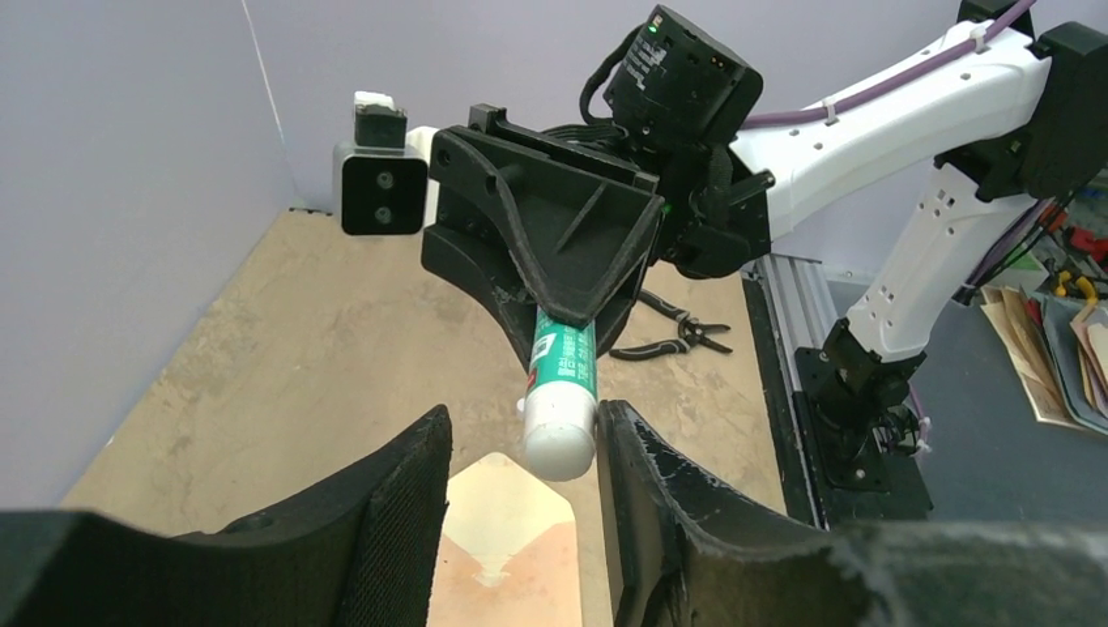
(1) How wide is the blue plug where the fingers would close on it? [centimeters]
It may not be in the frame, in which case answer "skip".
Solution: skip
(2) Is there a glue stick in this image?
Solution: yes
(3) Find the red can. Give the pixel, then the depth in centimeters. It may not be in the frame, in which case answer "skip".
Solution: skip
